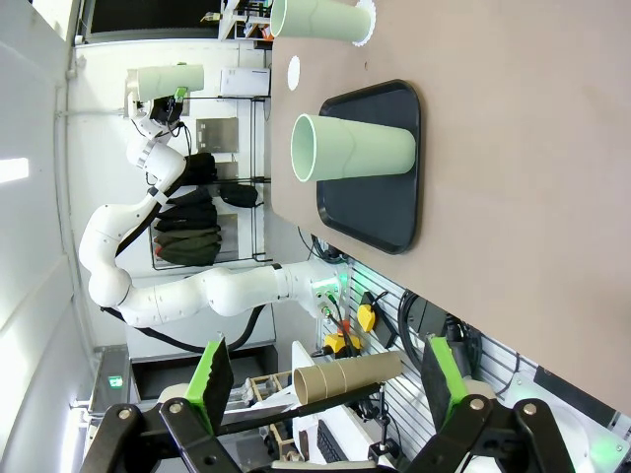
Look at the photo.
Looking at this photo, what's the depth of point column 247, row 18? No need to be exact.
264cm

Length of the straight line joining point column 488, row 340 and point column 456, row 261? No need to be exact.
23cm

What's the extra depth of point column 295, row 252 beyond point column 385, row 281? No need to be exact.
266cm

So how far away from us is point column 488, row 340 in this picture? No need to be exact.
55cm

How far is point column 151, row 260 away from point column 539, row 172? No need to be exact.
447cm

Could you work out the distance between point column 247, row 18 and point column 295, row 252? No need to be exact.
228cm

